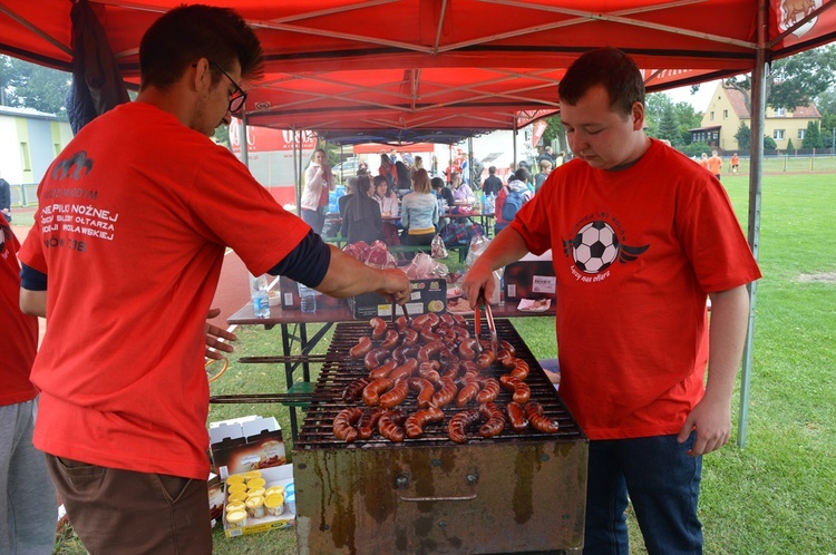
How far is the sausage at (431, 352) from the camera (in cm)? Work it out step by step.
Endpoints: (418, 361), (443, 342)
True size ~ 16.6 cm
Apparent size = sqrt((443 - 418)**2 + (361 - 342)**2) = 31 px
Focal length ~ 560 px
Depth = focal length * true size / apparent size = 560 * 16.6 / 31 = 299.9 cm
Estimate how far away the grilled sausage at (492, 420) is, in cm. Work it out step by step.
Endpoints: (492, 402), (492, 437)
True size ~ 13.8 cm
Apparent size = 437 - 402 = 35 px
Depth = focal length * true size / apparent size = 560 * 13.8 / 35 = 220.8 cm
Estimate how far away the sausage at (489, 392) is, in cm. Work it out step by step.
Endpoints: (494, 378), (478, 404)
True size ~ 13.4 cm
Apparent size = sqrt((494 - 478)**2 + (404 - 378)**2) = 31 px
Depth = focal length * true size / apparent size = 560 * 13.4 / 31 = 242.1 cm
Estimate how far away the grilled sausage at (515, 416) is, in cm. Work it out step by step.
Endpoints: (512, 401), (521, 431)
True size ~ 12.4 cm
Apparent size = sqrt((521 - 512)**2 + (431 - 401)**2) = 31 px
Depth = focal length * true size / apparent size = 560 * 12.4 / 31 = 224.0 cm
